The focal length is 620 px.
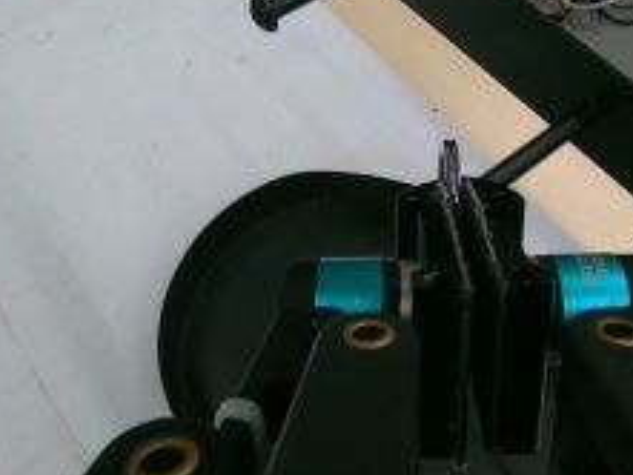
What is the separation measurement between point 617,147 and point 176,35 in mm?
316

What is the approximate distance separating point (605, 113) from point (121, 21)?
341mm

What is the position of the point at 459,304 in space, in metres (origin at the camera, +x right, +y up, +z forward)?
(0.019, -0.009, 0.079)

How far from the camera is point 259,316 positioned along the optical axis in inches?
11.99

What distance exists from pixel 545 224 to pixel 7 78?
31.7 centimetres

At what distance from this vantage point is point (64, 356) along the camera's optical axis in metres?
0.303

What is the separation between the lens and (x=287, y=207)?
325 millimetres

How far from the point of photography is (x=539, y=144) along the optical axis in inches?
4.87

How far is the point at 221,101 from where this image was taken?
0.363 metres

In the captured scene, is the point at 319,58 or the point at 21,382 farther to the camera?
the point at 319,58

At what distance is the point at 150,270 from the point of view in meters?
0.320

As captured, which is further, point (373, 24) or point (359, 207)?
point (373, 24)

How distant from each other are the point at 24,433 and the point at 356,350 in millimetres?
267

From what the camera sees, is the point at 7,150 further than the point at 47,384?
Yes

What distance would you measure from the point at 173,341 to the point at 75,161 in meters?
0.126

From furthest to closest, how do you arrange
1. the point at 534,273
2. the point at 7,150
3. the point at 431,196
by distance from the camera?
the point at 7,150, the point at 431,196, the point at 534,273

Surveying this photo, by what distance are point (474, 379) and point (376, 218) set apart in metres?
0.235

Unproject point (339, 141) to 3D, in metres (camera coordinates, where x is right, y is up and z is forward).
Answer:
(0.014, 0.054, 0.347)

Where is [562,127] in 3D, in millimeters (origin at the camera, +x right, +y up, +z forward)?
(52, 23, 125)

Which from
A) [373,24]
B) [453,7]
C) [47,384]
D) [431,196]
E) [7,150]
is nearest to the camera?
[431,196]

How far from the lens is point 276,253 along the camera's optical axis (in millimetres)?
318

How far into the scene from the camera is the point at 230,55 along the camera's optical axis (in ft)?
1.239

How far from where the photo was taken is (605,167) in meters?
0.135
